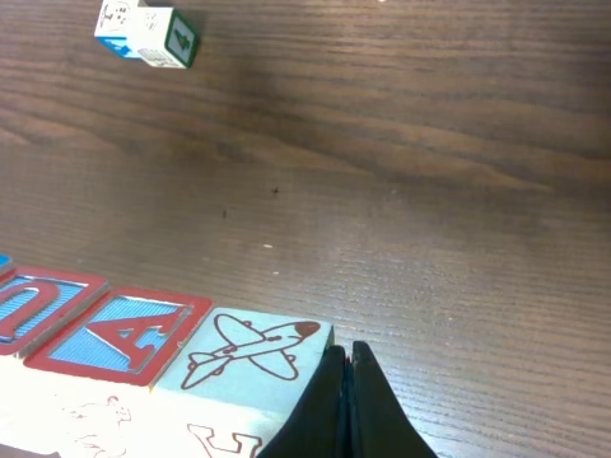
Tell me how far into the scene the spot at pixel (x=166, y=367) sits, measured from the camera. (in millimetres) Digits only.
86

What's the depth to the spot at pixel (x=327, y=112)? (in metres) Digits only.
0.264

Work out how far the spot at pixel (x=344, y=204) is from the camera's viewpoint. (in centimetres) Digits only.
25.2

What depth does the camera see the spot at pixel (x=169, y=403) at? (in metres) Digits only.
0.081

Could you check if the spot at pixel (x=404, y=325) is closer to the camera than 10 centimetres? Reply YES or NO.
NO

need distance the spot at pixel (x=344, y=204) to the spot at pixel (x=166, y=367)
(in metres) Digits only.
0.179

